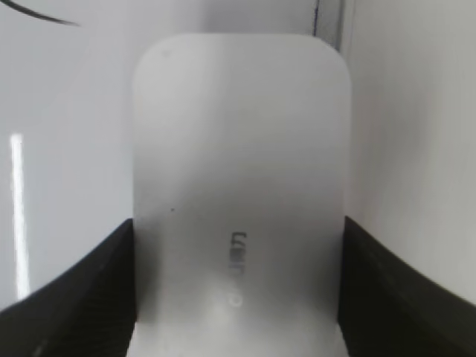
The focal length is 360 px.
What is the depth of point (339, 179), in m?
0.105
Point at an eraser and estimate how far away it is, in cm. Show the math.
Location: (238, 149)
Opposite edges: (135, 194), (343, 197)
Apparent size = √((343 - 135)² + (197 - 194)²) = 208 px
Actual size ≈ 6.0 cm
Depth = focal length × actual size / apparent size = 360 × 6.0 / 208 = 10.4 cm
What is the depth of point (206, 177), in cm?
10.4
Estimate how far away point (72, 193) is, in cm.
20.7
